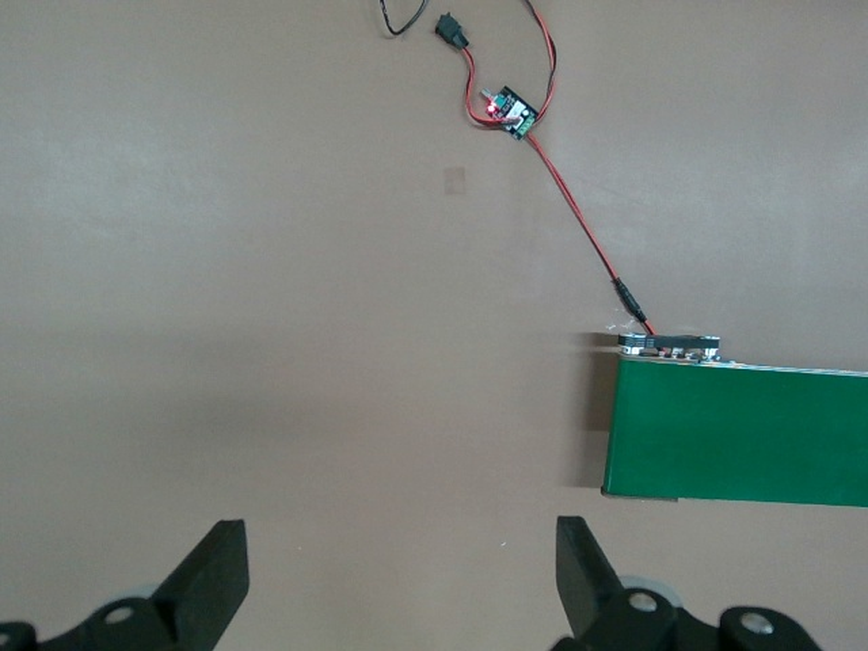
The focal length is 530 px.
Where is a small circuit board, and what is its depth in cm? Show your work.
Position in the image: (507, 107)
Edge pixels: (484, 90), (530, 128)
Size in the image = √((530 − 484)² + (128 − 90)²) = 60 px
True size ≈ 6.5 cm
Depth = focal length × true size / size in the image = 530 × 6.5 / 60 = 57.4 cm
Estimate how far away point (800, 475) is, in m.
0.567
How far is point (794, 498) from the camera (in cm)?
56.9
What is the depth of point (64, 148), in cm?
56.6
